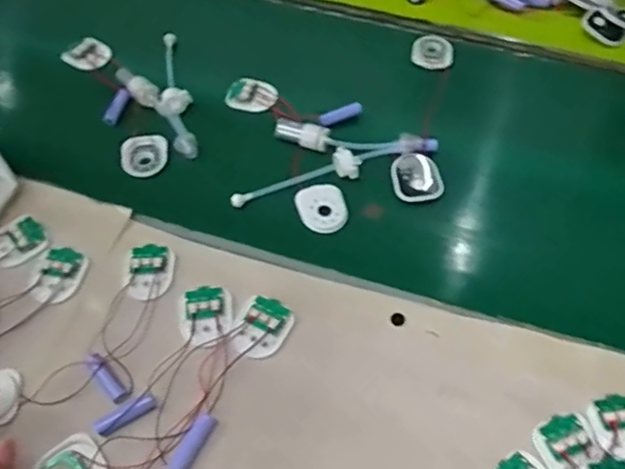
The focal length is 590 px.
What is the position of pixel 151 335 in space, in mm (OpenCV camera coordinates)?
(-146, 91, 533)

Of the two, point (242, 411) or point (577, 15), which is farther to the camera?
point (577, 15)

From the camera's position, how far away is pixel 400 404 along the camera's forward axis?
50.3 cm

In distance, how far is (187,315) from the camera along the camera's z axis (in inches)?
21.60

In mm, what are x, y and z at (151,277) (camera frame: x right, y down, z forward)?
(-156, 42, 575)

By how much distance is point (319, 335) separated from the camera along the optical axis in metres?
0.54

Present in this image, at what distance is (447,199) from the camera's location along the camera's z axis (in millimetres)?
867

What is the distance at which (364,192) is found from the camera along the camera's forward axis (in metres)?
0.65

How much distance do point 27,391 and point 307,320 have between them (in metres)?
0.26

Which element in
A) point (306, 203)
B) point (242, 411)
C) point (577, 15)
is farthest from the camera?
point (577, 15)

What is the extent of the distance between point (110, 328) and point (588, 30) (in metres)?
0.71

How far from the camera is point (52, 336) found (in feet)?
1.77

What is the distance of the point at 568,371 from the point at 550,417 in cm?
4.6

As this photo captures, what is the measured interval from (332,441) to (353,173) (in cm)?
29.2

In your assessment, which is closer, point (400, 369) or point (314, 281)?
point (400, 369)

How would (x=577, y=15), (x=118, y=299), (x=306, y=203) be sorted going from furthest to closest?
(x=577, y=15), (x=306, y=203), (x=118, y=299)

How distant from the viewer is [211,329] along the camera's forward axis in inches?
21.44

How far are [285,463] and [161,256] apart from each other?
0.23 meters

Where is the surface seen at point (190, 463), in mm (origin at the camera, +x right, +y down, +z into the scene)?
(-100, 187, 481)

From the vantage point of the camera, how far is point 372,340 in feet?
1.76

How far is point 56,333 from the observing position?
21.35 inches

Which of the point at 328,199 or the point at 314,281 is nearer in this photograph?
the point at 314,281

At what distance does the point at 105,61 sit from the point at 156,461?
547 mm
